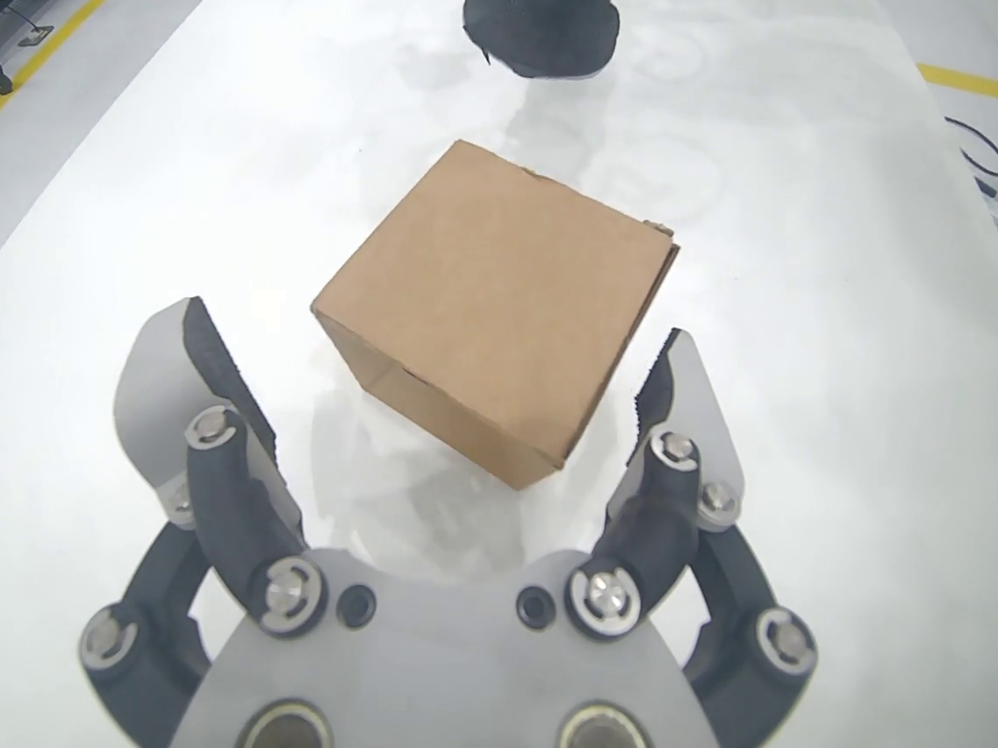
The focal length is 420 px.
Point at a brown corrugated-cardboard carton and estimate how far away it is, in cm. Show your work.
Location: (490, 309)
Opposite edges: (373, 231), (612, 371)
Apparent span = sqrt((612 - 373)**2 + (371 - 231)**2) = 277 px
Real span ~ 8.0 cm
Distance from the camera = focal length * real span / apparent span = 420 * 8.0 / 277 = 12.1 cm
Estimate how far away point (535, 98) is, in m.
0.277
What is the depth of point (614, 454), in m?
0.175
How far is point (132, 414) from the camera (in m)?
0.075
